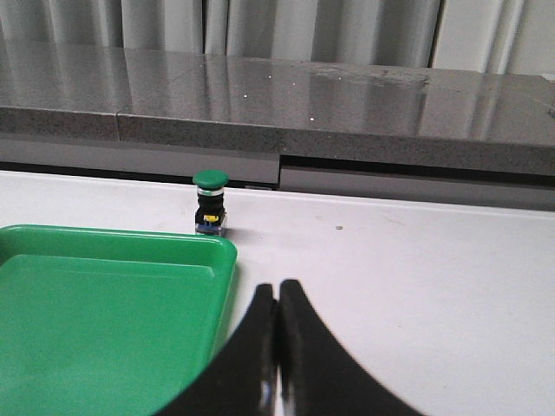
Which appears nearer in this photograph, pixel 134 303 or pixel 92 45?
pixel 134 303

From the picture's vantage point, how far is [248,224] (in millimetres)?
522

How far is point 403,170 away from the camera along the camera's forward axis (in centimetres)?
59.2

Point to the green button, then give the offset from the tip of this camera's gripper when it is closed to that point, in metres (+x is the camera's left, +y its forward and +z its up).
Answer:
(210,202), offset (0.077, 0.340, 0.028)

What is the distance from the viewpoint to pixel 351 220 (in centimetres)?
54.2

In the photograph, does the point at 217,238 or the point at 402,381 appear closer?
the point at 402,381

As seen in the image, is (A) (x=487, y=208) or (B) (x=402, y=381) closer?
(B) (x=402, y=381)

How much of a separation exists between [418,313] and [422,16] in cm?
91.3

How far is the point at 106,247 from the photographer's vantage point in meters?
0.44

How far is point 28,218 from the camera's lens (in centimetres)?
51.4

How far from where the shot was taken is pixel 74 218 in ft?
1.70

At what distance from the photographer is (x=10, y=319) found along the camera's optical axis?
0.36 metres

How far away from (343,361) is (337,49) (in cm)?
117.1

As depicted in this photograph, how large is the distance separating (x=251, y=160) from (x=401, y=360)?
1.120 feet

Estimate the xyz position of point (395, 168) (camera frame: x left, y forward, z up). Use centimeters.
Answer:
(-16.0, 59.2, 4.2)

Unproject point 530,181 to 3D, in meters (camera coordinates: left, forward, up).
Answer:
(-0.339, 0.582, 0.024)

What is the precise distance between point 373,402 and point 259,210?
1.629 ft

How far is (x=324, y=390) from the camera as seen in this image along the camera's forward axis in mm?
67
